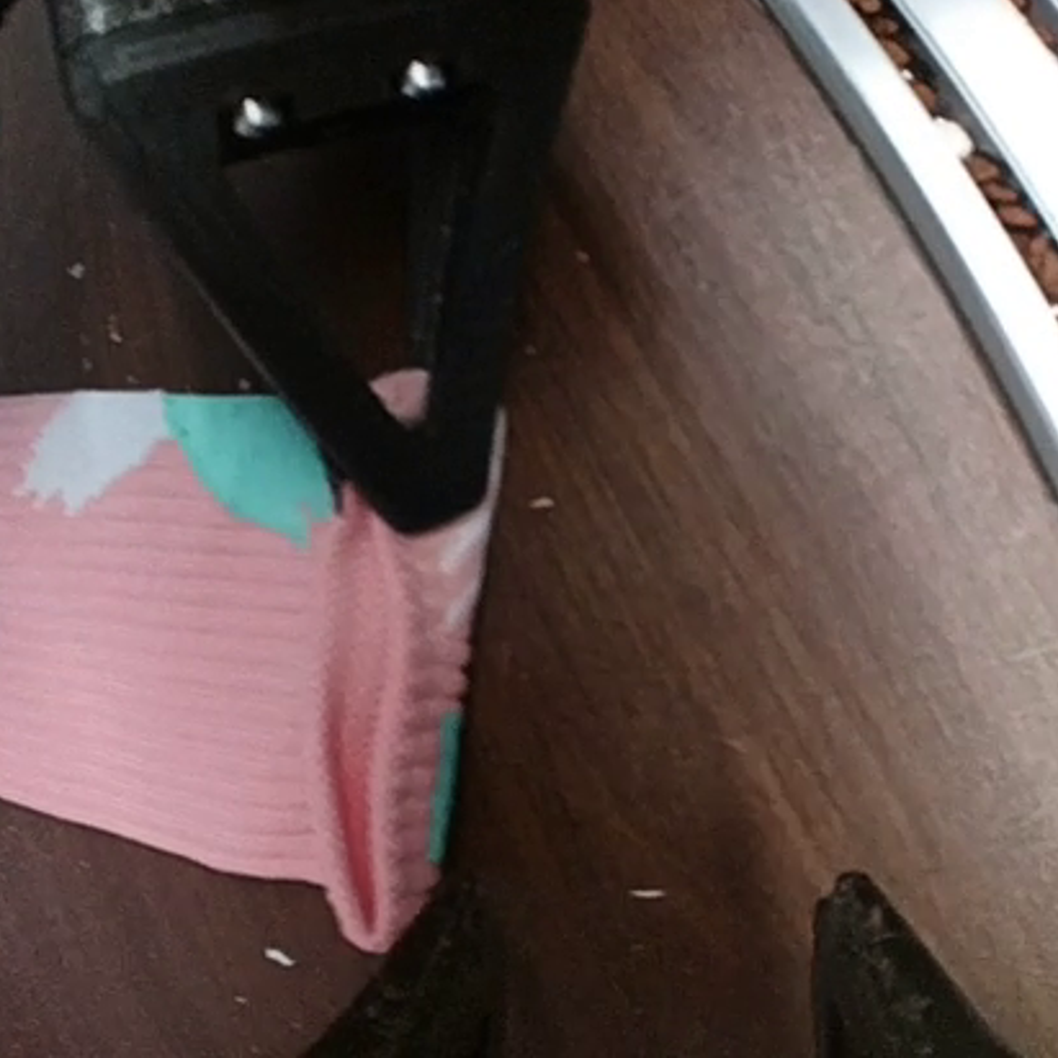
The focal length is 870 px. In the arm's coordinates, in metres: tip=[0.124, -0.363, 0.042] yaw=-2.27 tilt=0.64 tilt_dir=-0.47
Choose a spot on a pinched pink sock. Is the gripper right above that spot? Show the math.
Pinched pink sock: at (96, 608)
Spot straight below the gripper: (694, 848)
Gap right in the picture ≈ -0.113 m
Gap up in the picture ≈ 0.034 m
Picture right, in the arm's axes = (cos(yaw), sin(yaw)) = (cos(-2.27), sin(-2.27)) = (-0.644, -0.765)
Picture up, in the arm's axes = (-sin(yaw), cos(yaw)) = (0.765, -0.644)
Move = gap right × picture right + gap up × picture up = -0.113 × (-0.644, -0.765) + 0.034 × (0.765, -0.644) = (0.099, 0.065) m
Target = tip + move = (0.124, -0.363) + (0.099, 0.065) = (0.223, -0.298) m
Distance to move = √(0.099² + 0.065²) = 0.118 m
Lined up (within 0.02 m)? 0.118 ≥ 0.02, so no
